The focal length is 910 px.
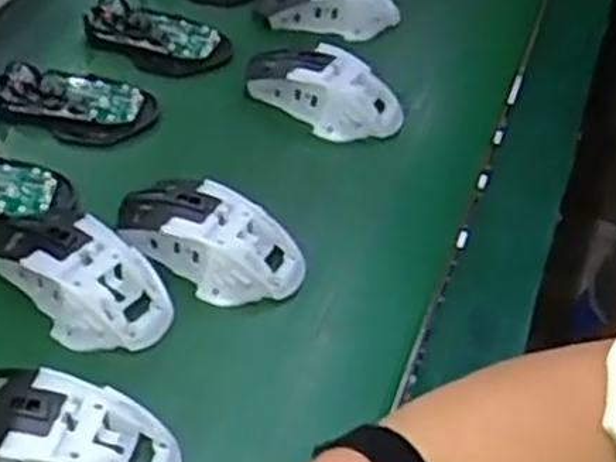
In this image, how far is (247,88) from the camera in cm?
64.8

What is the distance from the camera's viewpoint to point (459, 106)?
1.22 metres

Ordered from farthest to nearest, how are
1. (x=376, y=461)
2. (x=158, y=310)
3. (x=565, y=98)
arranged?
(x=565, y=98), (x=158, y=310), (x=376, y=461)

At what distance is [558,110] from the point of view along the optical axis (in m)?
0.67

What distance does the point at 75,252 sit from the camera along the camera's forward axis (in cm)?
48.6

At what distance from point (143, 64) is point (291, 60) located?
4.45 inches

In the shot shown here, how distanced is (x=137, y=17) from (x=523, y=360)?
40.8 centimetres

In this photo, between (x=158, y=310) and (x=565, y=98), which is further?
(x=565, y=98)

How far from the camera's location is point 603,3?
107.9cm

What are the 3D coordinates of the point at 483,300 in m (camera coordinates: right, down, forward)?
(0.103, 0.041, 0.560)

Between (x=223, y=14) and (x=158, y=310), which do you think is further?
(x=223, y=14)

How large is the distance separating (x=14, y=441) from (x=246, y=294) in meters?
0.16

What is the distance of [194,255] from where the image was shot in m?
0.52

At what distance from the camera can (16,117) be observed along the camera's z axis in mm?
610

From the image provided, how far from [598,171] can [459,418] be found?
1.15 meters

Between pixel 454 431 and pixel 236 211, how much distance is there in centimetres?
19.3

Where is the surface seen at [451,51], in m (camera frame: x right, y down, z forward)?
(0.166, -0.212, 1.114)

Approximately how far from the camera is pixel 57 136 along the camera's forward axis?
0.61 metres

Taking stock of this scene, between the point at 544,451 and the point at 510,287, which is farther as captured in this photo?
the point at 510,287

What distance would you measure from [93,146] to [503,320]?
28.9cm

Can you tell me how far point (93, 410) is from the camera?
421 mm

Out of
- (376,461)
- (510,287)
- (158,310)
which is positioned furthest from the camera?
(510,287)

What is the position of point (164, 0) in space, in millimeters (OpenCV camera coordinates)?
(-117, -188, 737)
